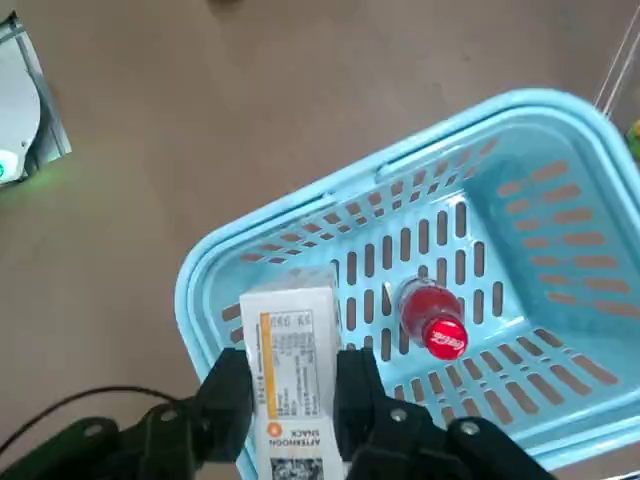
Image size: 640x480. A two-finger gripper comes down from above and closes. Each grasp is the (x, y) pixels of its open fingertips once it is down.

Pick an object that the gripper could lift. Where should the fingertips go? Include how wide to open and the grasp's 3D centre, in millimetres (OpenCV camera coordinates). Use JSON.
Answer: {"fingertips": [[400, 342], [467, 301]], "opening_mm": 56, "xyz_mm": [79, 56, 277]}

